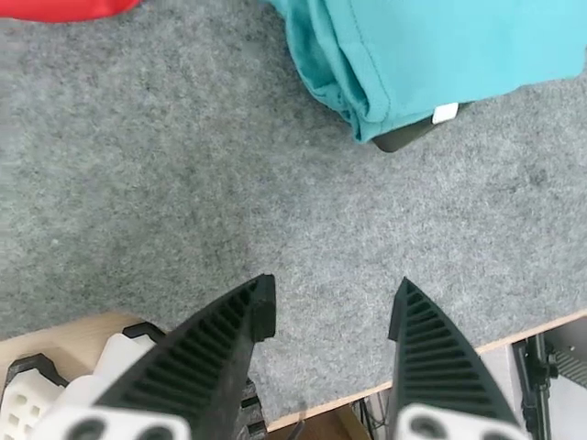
### I want to know how far the table @ (x=138, y=183) is from the camera. [centimetres]
21.0

### what is distance between the teal shirt @ (x=431, y=47) and the table @ (x=138, y=183)
[centimetres]
15.7

### Depth of the teal shirt @ (x=431, y=47) from the viewer? [centimetres]
19.2

### In this picture, how far from the camera is the spot at pixel (x=101, y=424)? [centimetres]
7.1

### In this picture, how far from the camera is the spot at pixel (x=228, y=201)? [centimetres]
22.3

